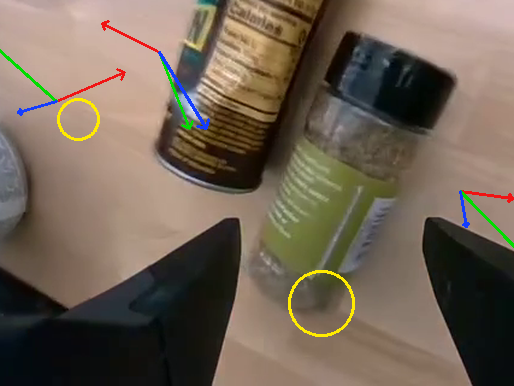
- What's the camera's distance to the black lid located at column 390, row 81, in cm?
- 12.8 centimetres
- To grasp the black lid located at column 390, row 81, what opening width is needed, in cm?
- 2.1 centimetres
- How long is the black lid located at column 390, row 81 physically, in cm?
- 4.2 centimetres
